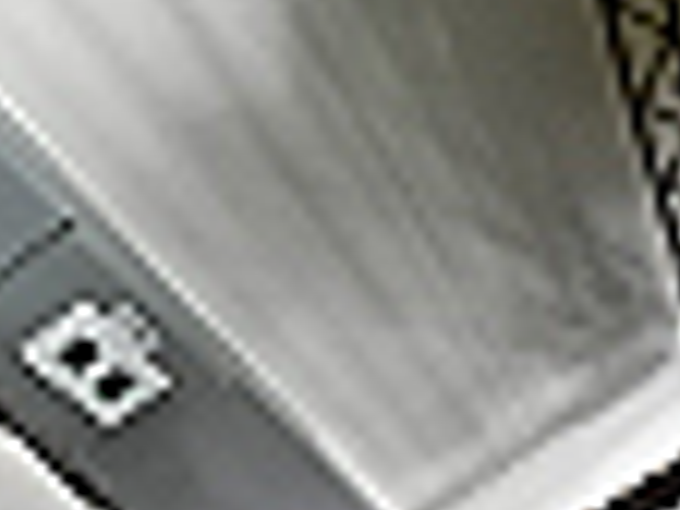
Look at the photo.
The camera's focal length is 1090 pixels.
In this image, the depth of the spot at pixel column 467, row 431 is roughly 67.7cm.
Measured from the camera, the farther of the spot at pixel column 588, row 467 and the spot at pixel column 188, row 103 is the spot at pixel column 588, row 467.
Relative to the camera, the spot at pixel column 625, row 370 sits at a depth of 71.0cm.
